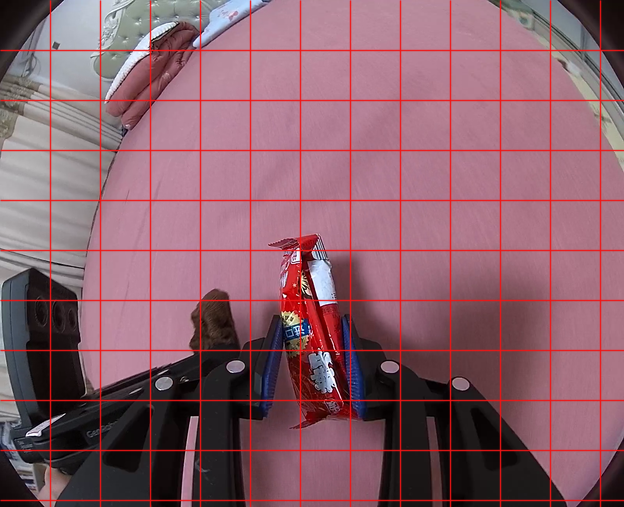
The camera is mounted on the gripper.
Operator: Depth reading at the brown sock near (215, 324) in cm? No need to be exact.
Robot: 14
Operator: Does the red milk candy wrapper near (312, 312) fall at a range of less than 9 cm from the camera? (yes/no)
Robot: No.
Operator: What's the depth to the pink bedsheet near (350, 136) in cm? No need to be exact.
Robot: 18
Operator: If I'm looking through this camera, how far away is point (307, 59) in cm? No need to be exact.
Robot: 24
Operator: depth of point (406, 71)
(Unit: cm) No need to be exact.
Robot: 17
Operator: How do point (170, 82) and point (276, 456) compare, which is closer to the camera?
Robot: point (276, 456)
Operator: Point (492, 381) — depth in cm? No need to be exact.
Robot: 10
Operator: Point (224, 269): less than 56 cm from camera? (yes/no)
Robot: Yes.
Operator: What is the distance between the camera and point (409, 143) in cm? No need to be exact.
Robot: 16
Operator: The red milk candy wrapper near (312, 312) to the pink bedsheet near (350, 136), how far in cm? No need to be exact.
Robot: 15
